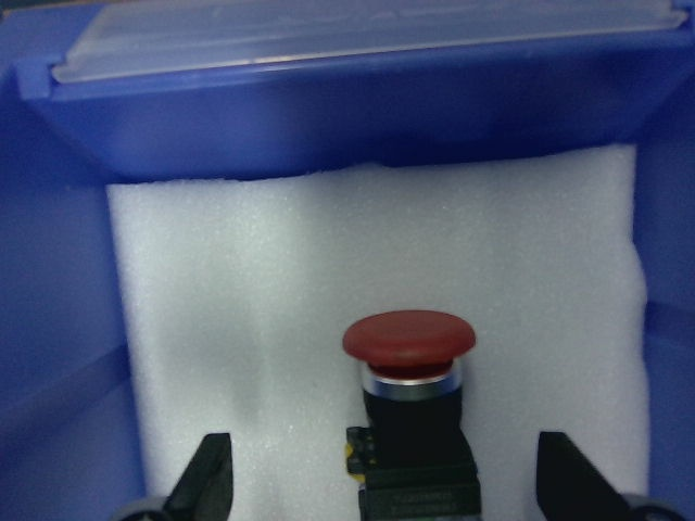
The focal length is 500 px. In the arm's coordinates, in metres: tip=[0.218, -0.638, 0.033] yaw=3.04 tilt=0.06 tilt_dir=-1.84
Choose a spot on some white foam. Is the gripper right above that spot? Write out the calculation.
White foam: at (247, 277)
Going straight down, the gripper lands at: (389, 442)
Error right in the picture ≈ -0.047 m
Error up in the picture ≈ 0.053 m
Picture right, in the arm's axes = (cos(yaw), sin(yaw)) = (cos(3.04), sin(3.04)) = (-0.995, 0.101)
Picture up, in the arm's axes = (-sin(yaw), cos(yaw)) = (-0.101, -0.995)
Move = error right × picture right + error up × picture up = -0.047 × (-0.995, 0.101) + 0.053 × (-0.101, -0.995) = (0.041, -0.057) m
Goal = tip + move = (0.218, -0.638) + (0.041, -0.057) = (0.259, -0.695) m
Distance to move = √(0.041² + (-0.057)²) = 0.070 m
Lined up (within 0.02 m)? 0.070 ≥ 0.02, so no
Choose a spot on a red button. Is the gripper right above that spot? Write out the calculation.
Red button: at (394, 339)
Going straight down, the gripper lands at: (389, 442)
Error right in the picture ≈ 0.001 m
Error up in the picture ≈ 0.036 m
Picture right, in the arm's axes = (cos(yaw), sin(yaw)) = (cos(3.04), sin(3.04)) = (-0.995, 0.101)
Picture up, in the arm's axes = (-sin(yaw), cos(yaw)) = (-0.101, -0.995)
Move = error right × picture right + error up × picture up = 0.001 × (-0.995, 0.101) + 0.036 × (-0.101, -0.995) = (-0.005, -0.036) m
Goal = tip + move = (0.218, -0.638) + (-0.005, -0.036) = (0.213, -0.674) m
Distance to move = √((-0.005)² + (-0.036)²) = 0.036 m
Lined up (within 0.02 m)? 0.036 ≥ 0.02, so no
